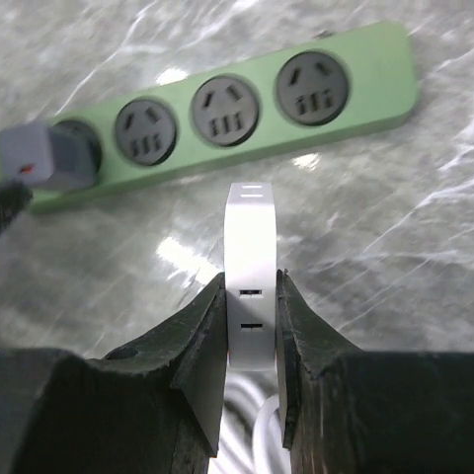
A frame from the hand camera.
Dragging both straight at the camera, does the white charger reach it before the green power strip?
yes

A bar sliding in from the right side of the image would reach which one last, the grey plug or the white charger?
the grey plug

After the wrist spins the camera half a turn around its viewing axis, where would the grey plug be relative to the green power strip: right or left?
right

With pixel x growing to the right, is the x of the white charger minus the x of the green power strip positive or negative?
negative

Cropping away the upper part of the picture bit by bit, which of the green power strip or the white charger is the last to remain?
the white charger

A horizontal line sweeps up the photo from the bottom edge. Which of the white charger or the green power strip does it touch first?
the white charger

